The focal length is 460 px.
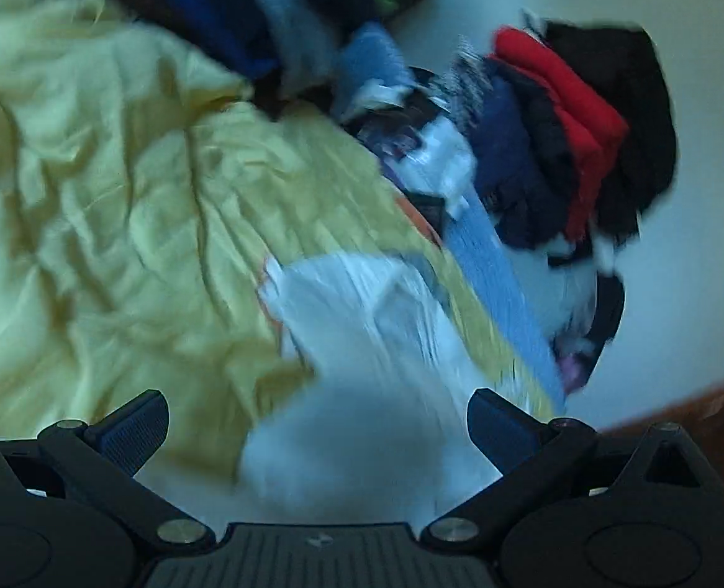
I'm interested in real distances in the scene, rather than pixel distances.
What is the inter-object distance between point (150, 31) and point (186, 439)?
21.0cm

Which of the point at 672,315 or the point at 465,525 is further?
the point at 672,315

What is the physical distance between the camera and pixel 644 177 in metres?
1.34

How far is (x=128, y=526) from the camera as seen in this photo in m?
0.06

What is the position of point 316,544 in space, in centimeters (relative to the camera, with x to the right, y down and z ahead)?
(-0.6, 3.5, 5.8)

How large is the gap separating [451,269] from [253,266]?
0.915 feet

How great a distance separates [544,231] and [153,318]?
140.7 centimetres

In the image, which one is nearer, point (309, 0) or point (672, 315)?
point (309, 0)

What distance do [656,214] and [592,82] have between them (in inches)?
29.83

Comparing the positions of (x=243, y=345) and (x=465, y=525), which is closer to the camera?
(x=465, y=525)

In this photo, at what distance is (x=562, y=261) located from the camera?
1.55 m

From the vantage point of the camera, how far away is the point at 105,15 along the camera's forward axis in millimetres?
186

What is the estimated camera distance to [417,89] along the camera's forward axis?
53.8 centimetres

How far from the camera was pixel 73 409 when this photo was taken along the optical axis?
5.83 inches

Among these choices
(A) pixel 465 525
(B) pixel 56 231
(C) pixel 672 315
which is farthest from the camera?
(C) pixel 672 315

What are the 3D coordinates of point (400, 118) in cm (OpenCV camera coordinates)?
(4.9, -20.7, 52.7)

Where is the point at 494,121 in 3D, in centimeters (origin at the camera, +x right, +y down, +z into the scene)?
(38.5, -48.4, 122.4)

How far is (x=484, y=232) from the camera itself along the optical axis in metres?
0.65

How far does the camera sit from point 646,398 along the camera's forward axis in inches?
74.11

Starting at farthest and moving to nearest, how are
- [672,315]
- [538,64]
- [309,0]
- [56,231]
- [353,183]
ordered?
[672,315]
[538,64]
[353,183]
[309,0]
[56,231]

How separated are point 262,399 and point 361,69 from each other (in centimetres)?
50.0

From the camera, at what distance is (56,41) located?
0.518 ft

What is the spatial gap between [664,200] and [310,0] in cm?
192.2
